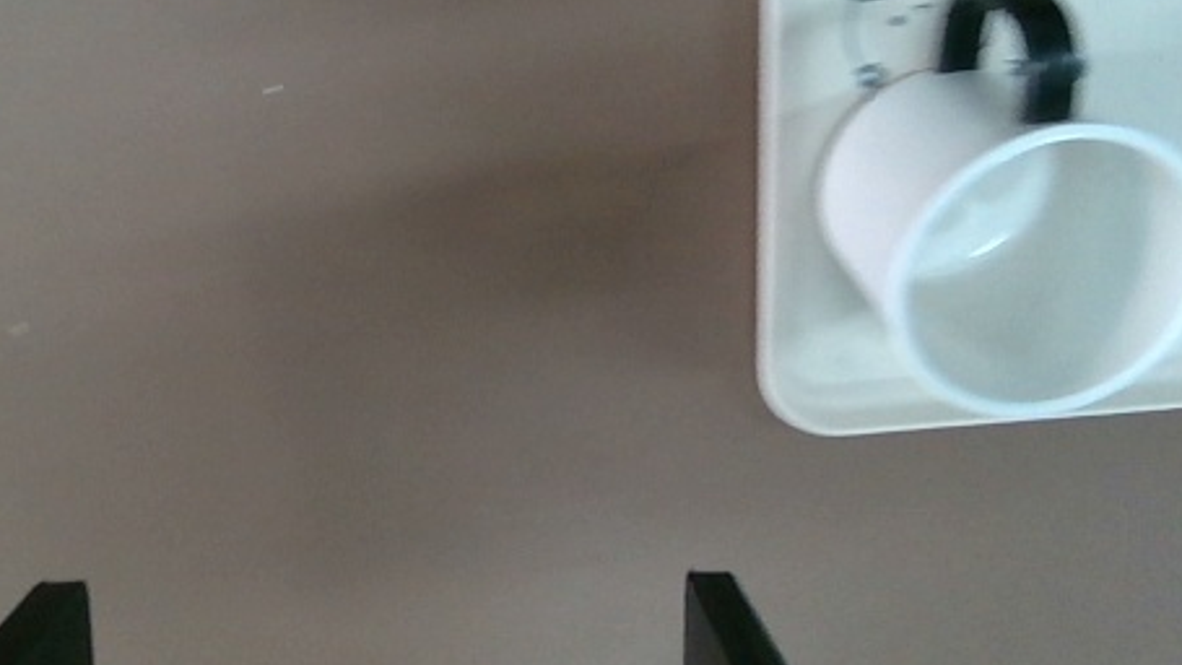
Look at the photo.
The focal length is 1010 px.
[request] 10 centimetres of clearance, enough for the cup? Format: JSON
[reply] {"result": true}
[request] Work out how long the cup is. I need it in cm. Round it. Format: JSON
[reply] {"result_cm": 12}
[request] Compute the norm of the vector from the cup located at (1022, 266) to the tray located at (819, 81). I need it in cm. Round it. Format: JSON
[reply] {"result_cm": 11}
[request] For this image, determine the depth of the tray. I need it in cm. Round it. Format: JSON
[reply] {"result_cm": 35}
